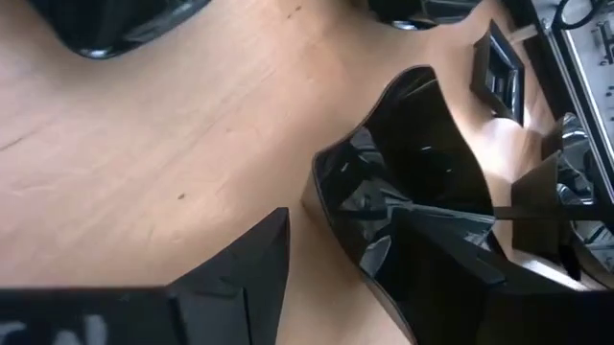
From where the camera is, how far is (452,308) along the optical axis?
6.9cm

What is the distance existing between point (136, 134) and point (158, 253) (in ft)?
0.123

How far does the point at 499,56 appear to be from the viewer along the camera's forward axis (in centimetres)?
23.8

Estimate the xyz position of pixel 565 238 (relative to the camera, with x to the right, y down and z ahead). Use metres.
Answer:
(0.171, 0.043, 0.204)

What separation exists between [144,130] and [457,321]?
0.100 m

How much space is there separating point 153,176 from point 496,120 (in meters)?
0.260

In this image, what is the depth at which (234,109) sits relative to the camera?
117mm

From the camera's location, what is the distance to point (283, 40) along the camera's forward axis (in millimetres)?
134

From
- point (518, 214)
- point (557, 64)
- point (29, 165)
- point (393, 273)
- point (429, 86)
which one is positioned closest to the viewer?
point (29, 165)

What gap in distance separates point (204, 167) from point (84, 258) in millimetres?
43

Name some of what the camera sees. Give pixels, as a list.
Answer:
- wavy-edged plate (413, 183)

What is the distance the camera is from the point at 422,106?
0.129 metres

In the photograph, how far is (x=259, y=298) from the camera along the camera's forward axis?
0.253ft

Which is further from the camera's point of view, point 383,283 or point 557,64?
point 557,64

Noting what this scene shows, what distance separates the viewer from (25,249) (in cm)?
7.8

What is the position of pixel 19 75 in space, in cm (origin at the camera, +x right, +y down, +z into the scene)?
(-7.5, -2.6, 8.1)

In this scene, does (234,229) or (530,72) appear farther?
(530,72)

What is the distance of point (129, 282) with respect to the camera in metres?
0.091
